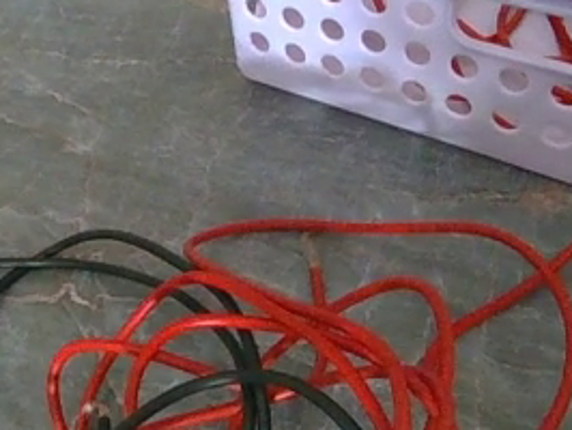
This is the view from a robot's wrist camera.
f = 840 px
(1) Is the surface at 263,205 less than 5.8 inches away from where the picture was taken? Yes or no?
Solution: No.
(2) Would you say the surface at 153,22 or the surface at 413,160 is farther from the camera? Reply in plain English.
Solution: Of the surface at 153,22 and the surface at 413,160, the more remote from the camera is the surface at 153,22.
(3) Please estimate how far the surface at 69,134 lies from the surface at 153,22. No need to be exact. Reply in plain English.
Solution: From the surface at 69,134 to the surface at 153,22 it is 3 inches.
(4) Estimate how far from the lens the surface at 196,396 is. No need to be exact. Reply in plain English.
Solution: The surface at 196,396 appears at a camera distance of 9 inches.
(5) Does the surface at 69,134 or the surface at 196,237 sit farther from the camera? Reply in plain English.
Solution: In terms of distance to the camera, between the surface at 69,134 and the surface at 196,237 the larger belongs to the surface at 69,134.
(6) What's the camera depth reading for the surface at 347,132? No need to be exact. Reply in plain English.
Solution: The surface at 347,132 is at a depth of 12 inches.
